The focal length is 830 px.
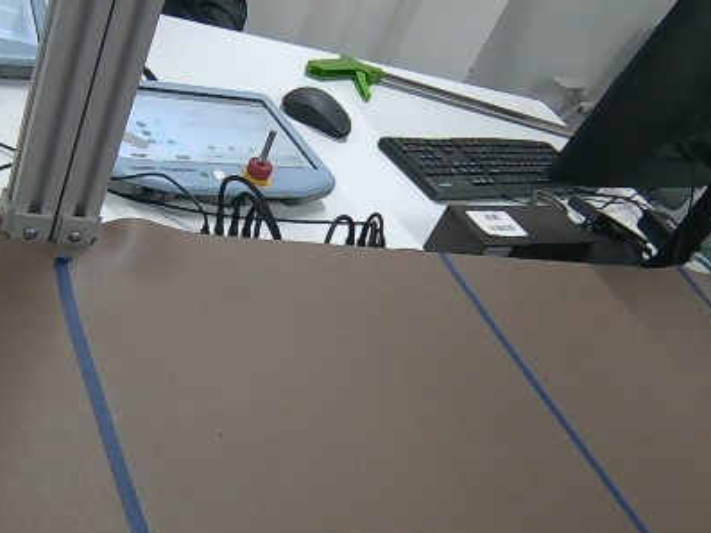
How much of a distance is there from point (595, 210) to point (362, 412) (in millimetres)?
783

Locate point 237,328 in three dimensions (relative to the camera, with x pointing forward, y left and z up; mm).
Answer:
(628, 90, -47)

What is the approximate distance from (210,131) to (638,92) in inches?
20.21

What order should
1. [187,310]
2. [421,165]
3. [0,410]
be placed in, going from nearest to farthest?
[0,410] → [187,310] → [421,165]

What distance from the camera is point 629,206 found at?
148.8 cm

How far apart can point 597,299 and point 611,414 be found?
200 mm

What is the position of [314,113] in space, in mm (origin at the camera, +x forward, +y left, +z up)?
(1220, 60, 220)

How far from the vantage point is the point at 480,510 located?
1.928 feet

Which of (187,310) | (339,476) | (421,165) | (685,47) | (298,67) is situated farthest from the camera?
(298,67)

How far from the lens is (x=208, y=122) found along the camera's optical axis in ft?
3.38

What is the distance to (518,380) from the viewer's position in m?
0.74

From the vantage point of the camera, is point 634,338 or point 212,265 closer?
point 212,265

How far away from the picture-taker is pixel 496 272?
2.896 ft

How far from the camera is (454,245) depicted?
1.05 metres

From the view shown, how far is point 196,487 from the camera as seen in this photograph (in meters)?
0.49

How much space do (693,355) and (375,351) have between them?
1.434 feet

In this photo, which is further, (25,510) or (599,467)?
(599,467)

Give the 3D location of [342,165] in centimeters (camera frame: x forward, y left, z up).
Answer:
(116.9, 1.8, 14.0)

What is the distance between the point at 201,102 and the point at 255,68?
251 millimetres

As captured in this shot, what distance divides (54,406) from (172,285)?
6.47 inches

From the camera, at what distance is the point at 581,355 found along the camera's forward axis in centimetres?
82.5

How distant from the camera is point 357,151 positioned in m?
1.23

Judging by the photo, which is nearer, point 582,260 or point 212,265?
point 212,265
